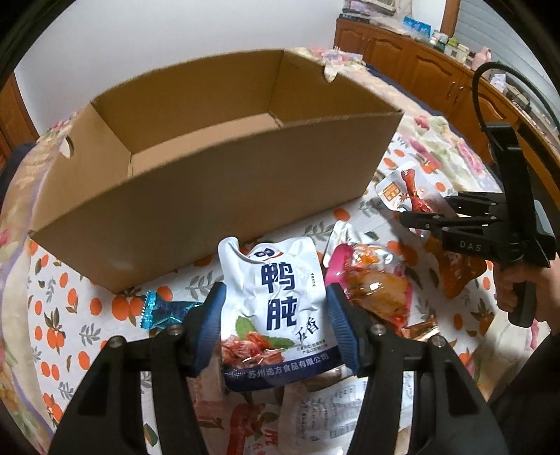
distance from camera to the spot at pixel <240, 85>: 27.7 centimeters.
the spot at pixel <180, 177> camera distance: 10.5 centimeters.
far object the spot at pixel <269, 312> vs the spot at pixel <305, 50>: The spot at pixel <305, 50>.
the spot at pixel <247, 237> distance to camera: 20.5 centimeters.
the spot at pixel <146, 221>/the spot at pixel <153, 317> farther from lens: The spot at pixel <153, 317>.
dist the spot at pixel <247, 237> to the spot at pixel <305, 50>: 94.6 centimeters.
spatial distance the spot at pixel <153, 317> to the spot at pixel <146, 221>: 8.8 centimeters.
